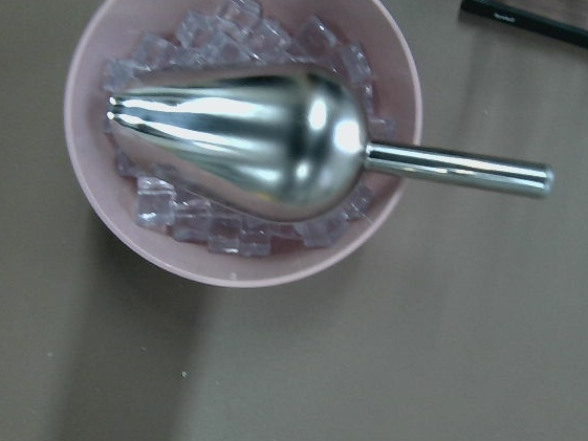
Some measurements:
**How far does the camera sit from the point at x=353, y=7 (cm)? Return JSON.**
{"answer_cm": 30.1}

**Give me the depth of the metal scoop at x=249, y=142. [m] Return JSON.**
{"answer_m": 0.262}

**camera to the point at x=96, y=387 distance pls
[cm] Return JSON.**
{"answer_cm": 35.6}

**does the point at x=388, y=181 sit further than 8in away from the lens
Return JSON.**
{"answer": true}

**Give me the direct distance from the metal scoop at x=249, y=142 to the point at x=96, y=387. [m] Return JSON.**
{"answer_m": 0.225}

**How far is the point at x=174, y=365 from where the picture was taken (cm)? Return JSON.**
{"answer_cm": 36.0}

